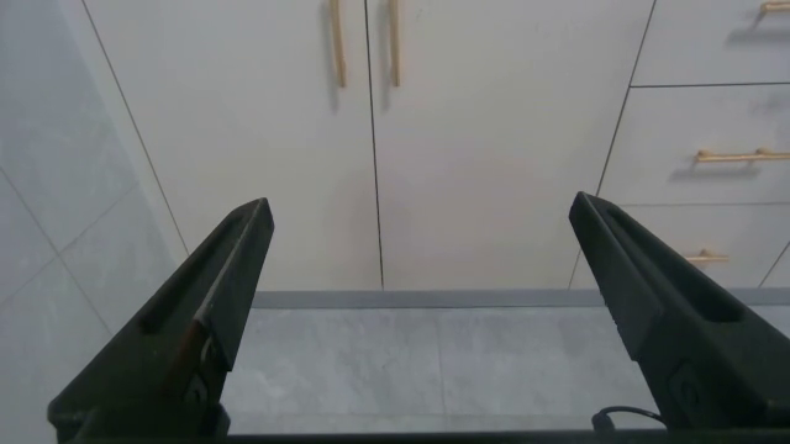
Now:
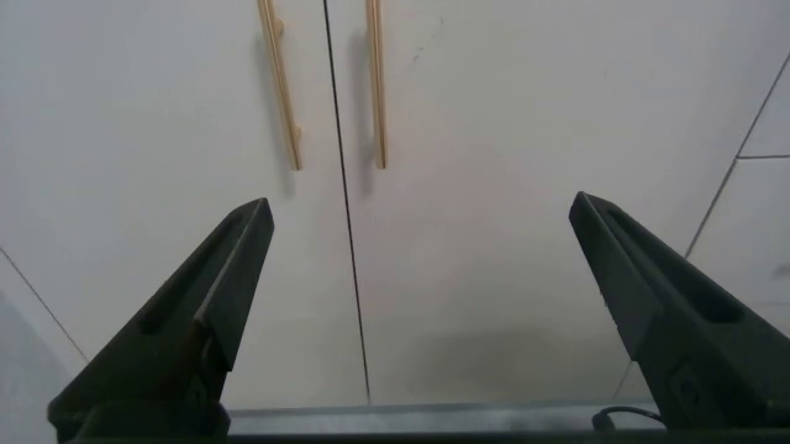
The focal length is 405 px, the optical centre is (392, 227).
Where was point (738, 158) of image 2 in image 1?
[631, 87]
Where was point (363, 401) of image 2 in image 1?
[378, 287]
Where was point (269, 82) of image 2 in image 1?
[329, 29]
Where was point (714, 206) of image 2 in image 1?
[620, 124]
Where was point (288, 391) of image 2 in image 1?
[323, 274]
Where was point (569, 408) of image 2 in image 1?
[539, 309]
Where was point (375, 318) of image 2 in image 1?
[389, 209]
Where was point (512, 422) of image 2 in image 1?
[493, 317]
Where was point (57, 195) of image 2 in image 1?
[191, 104]
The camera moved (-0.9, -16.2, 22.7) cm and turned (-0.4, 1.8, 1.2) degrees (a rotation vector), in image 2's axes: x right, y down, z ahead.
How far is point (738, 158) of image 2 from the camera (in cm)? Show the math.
Same point in image 1: (631, 87)
Lens distortion: small
Corrected for the turn = (631, 87) rotated by (0.4, -1.8, -1.2) degrees = (612, 82)
Disparity in x = 612 - 738 = -126 px
Pixels from centre = 612 - 392 = 220 px
Depth = (focal length * move right - pixels from centre * move ahead) / disparity = (405 * (-0.9) - 220 * 22.7) / (-126) = (-364.5 - 4994) / (-126) = -5358.5 / (-126) = 42.5 cm
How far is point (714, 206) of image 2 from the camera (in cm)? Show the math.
Same point in image 1: (620, 124)
Lens distortion: small
Corrected for the turn = (620, 124) rotated by (0.4, -1.8, -1.2) degrees = (602, 118)
Disparity in x = 602 - 714 = -112 px
Pixels from centre = 602 - 392 = 210 px
Depth = (focal length * move right - pixels from centre * move ahead) / disparity = (405 * (-0.9) - 210 * 22.7) / (-112) = (-364.5 - 4767) / (-112) = -5131.5 / (-112) = 45.8 cm
